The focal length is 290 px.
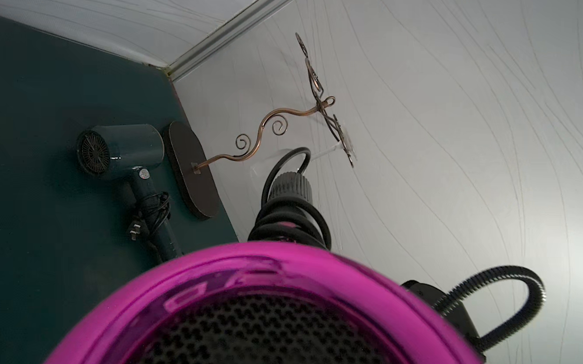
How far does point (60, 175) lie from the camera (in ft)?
1.193

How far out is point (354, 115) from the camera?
2.345 feet

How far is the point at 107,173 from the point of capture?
0.389m

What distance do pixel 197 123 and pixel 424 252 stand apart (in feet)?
2.118

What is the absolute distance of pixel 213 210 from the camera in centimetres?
65.0

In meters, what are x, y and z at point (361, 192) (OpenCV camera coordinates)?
(0.165, 0.026, 0.733)

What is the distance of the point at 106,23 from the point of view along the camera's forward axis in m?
0.508

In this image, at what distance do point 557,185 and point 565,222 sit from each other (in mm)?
75

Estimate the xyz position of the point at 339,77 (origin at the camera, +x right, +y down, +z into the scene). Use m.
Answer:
(0.105, -0.223, 0.711)

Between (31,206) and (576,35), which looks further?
(576,35)

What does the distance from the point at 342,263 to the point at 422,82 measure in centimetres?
69.1

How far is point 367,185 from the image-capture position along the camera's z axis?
2.390 feet

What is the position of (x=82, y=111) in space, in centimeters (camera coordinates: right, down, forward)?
(-32.8, -10.3, 43.9)

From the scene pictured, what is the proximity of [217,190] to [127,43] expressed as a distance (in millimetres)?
363

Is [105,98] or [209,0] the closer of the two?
[105,98]

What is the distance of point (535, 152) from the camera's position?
0.657 metres

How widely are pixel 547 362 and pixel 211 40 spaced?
1.047m

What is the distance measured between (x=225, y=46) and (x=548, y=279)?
882 millimetres

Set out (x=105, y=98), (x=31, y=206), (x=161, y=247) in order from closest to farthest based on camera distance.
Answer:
(x=31, y=206) < (x=161, y=247) < (x=105, y=98)

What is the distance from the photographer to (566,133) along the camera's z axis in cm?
64.2

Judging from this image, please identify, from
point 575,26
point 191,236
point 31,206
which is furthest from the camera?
point 575,26

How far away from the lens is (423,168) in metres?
0.700
